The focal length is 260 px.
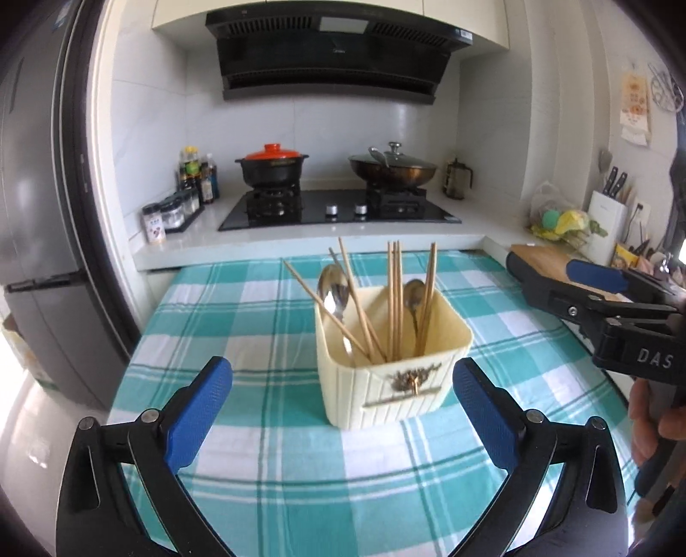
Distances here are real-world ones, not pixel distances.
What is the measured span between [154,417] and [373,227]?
27.33 inches

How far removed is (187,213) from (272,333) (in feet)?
1.932

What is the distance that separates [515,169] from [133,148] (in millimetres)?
1266

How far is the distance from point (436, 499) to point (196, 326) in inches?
18.47

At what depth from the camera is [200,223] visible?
74.8 centimetres

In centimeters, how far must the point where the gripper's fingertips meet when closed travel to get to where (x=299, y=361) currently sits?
27.7

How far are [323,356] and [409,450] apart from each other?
16.1cm

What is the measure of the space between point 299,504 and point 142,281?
2.303 ft

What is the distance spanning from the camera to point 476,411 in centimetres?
8.4

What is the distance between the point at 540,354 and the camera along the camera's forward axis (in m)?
0.380

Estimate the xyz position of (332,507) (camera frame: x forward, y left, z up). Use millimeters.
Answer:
(205, 8, -235)

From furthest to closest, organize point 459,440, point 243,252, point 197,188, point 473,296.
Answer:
point 197,188 > point 243,252 > point 473,296 > point 459,440

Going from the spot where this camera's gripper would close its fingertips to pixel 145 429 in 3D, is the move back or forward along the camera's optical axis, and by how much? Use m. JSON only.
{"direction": "back", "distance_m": 0.073}

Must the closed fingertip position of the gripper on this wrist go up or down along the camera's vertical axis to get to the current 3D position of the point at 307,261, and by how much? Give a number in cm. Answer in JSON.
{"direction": "up", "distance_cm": 8.9}

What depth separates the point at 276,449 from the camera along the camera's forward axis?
263 millimetres

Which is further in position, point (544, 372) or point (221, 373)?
point (544, 372)

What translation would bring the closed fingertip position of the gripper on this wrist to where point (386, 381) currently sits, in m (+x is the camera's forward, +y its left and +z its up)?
(0.110, -0.044, -0.059)

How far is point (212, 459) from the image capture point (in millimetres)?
238

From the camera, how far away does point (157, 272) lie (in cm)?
62.0

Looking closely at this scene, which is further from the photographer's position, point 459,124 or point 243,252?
point 459,124

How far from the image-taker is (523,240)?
710 mm

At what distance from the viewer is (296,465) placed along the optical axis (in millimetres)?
247

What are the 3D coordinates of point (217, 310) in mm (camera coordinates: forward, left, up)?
(482, 243, -53)

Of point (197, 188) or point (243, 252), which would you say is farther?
point (197, 188)

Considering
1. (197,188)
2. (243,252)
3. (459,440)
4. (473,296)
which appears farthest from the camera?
(197,188)

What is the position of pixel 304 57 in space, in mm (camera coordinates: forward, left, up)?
(696, 133, 826)

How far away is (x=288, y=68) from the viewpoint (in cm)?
73.0
